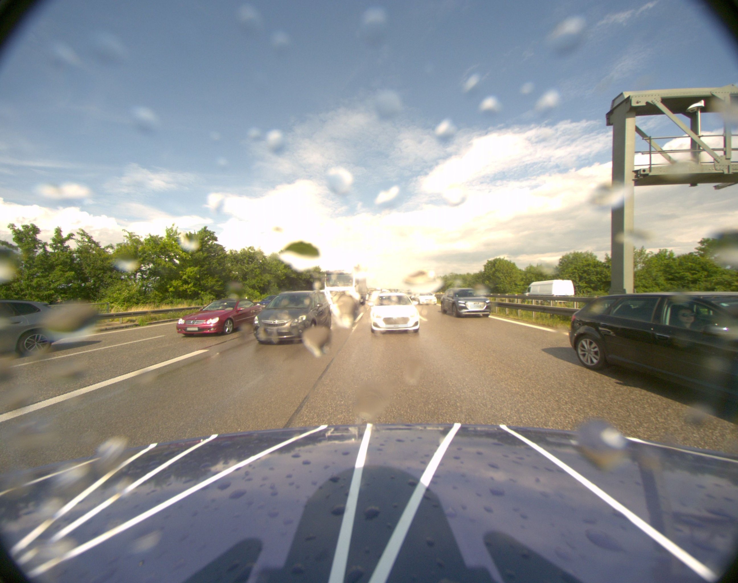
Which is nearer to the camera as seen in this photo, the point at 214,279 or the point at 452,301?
the point at 452,301

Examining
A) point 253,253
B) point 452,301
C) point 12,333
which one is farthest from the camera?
point 253,253

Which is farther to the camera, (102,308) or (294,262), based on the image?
(294,262)

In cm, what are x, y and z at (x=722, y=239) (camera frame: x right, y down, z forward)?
(4760, -741, 3501)

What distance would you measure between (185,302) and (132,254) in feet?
17.8

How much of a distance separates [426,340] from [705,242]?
52.4 m

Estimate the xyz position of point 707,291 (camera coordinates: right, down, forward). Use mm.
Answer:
(34187, -262, 26290)

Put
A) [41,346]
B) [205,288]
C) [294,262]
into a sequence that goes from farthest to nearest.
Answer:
[294,262] → [205,288] → [41,346]

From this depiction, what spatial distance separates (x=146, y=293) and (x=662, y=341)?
92.1 feet

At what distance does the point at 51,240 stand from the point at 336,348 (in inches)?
940

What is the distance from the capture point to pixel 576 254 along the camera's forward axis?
49.0 m

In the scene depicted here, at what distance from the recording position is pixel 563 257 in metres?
51.6

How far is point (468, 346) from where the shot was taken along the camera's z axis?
737 centimetres

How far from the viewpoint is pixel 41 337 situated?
7342 millimetres

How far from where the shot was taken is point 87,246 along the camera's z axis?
73.6 feet

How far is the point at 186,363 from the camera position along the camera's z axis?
651cm

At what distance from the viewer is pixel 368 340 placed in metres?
8.86

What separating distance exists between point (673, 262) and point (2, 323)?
54.6 meters

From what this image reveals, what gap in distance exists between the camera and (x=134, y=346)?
8.94 metres

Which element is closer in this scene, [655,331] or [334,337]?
[655,331]

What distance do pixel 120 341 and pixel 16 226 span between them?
16.1 metres

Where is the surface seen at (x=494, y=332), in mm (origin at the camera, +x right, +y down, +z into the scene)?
(4605, 1410, 9658)

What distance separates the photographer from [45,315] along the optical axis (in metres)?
7.63
